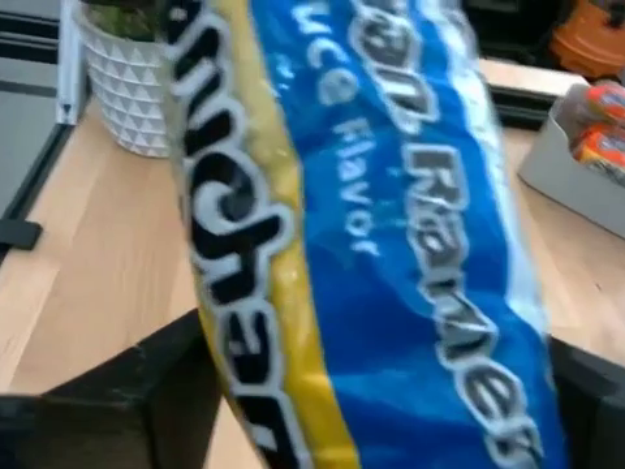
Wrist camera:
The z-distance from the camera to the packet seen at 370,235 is 6 centimeters.
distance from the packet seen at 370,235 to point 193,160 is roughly 3 centimeters
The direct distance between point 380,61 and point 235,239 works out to 3 centimeters.
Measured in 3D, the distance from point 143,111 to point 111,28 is 7 centimeters.
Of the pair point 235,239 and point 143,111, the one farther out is point 143,111.
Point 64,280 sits 33 centimeters from the camera.
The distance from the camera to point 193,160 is 6 centimeters.
